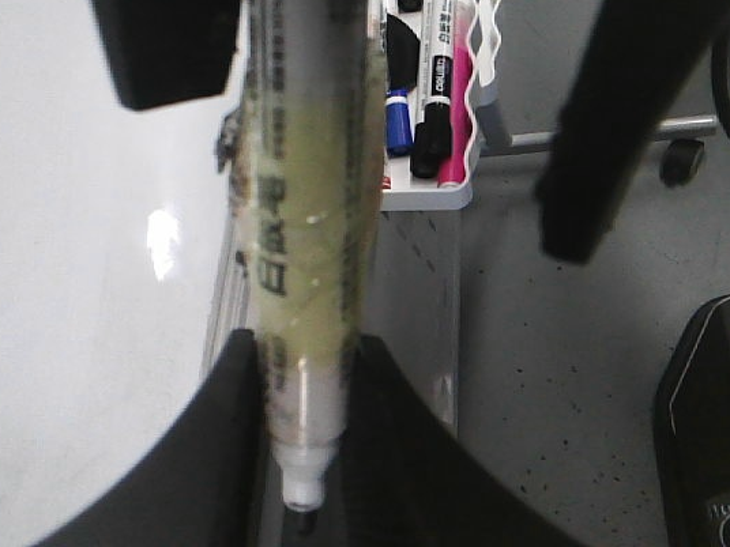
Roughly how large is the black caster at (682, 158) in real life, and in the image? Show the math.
True span ≈ 7.8 cm
Opposite edges: (669, 185), (692, 139)
Apparent span = √((692 - 669)² + (185 - 139)²) = 51 px
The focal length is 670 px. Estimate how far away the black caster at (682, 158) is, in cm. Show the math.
Depth = focal length · true span / apparent span = 670 · 7.8 / 51 = 102.5 cm
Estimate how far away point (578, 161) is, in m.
0.093
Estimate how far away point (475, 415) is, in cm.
96.9
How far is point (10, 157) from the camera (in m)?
0.203
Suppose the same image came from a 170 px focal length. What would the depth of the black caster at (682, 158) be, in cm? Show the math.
Depth = focal length · true span / apparent span = 170 · 7.8 / 51 = 26.0 cm
